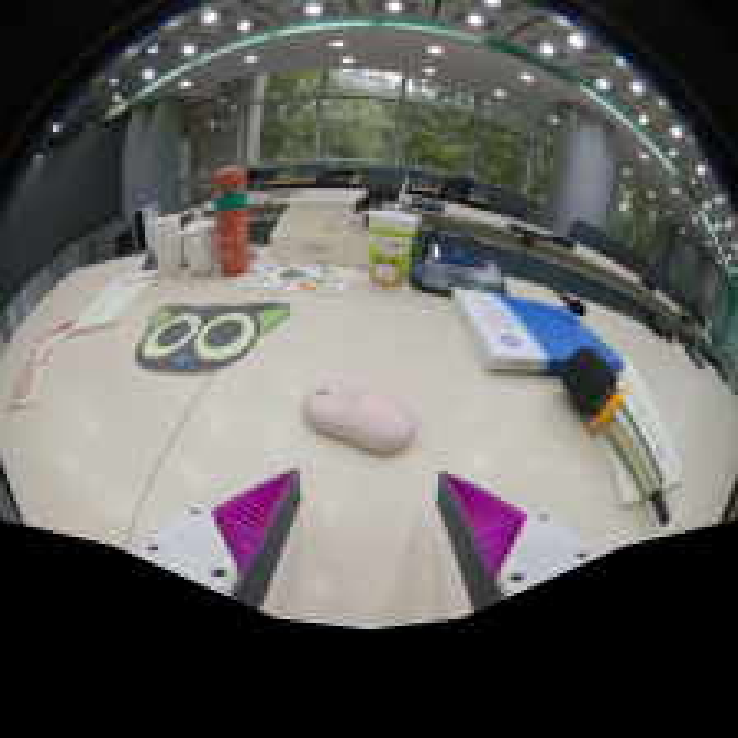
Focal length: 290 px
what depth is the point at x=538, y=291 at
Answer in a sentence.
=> It's 637 mm away.
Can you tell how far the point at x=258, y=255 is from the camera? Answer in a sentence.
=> The camera is 616 mm from the point at x=258, y=255.
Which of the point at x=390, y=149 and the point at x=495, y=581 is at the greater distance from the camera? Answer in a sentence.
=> The point at x=390, y=149 is more distant.
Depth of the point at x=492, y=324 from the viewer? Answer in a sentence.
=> Its depth is about 394 mm.
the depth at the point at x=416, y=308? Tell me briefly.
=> Somewhere near 462 mm.
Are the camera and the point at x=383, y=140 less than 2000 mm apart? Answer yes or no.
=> no
